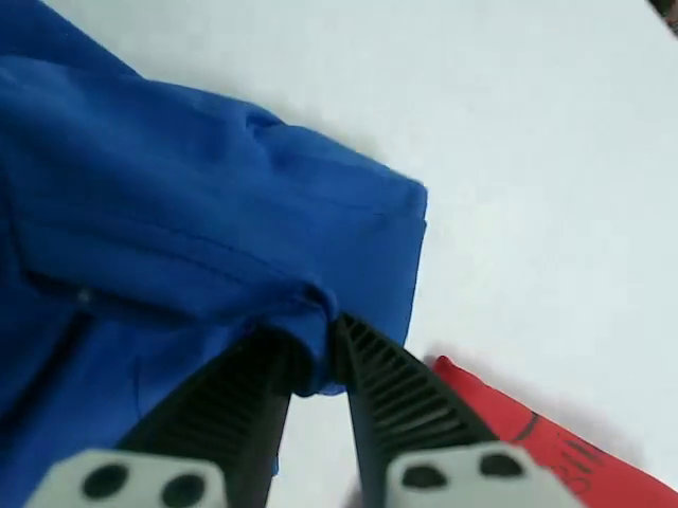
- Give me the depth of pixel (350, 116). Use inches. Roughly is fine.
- Around 8 in.
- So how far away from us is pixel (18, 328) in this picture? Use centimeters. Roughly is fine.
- The depth is 15 cm.
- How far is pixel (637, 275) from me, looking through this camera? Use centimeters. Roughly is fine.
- Approximately 25 cm.
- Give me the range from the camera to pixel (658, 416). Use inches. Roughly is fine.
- Estimated at 10 in.
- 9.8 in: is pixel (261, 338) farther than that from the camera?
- No.
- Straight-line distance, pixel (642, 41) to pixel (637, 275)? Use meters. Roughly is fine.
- Best guess: 0.13 m.
